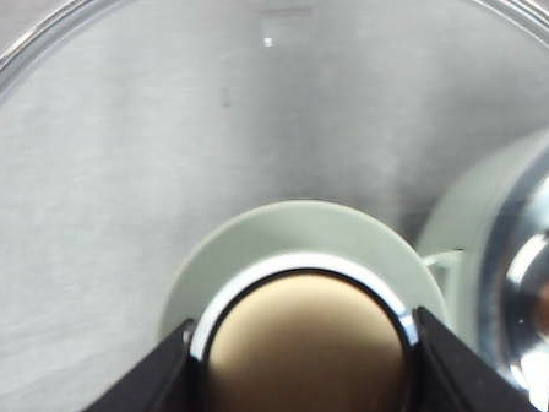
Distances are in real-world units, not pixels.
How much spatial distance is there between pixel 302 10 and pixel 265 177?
0.437ft

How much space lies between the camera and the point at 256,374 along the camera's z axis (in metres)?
0.104

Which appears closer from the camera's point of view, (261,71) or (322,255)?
(322,255)

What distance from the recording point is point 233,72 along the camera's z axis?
420mm

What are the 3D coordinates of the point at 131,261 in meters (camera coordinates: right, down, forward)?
(-0.100, 0.039, 0.401)

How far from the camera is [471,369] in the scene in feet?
0.316

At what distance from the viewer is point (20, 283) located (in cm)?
40.1

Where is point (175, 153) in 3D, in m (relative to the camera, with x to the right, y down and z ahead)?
(-0.072, -0.038, 0.412)

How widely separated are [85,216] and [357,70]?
22.5cm

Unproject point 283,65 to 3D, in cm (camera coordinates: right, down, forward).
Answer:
(0.7, -10.6, 41.9)

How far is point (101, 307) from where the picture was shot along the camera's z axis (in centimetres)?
39.7

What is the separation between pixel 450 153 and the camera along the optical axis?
40.5 centimetres

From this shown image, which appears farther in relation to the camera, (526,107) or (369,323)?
(526,107)

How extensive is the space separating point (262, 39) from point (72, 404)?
0.949ft

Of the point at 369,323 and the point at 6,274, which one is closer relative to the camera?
the point at 369,323

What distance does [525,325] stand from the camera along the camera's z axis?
13.71 inches

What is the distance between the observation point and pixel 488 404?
0.280 feet

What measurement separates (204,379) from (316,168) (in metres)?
0.310

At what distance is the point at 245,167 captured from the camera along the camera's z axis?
408 millimetres

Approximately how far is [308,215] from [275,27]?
1.100ft

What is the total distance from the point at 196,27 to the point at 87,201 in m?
0.152
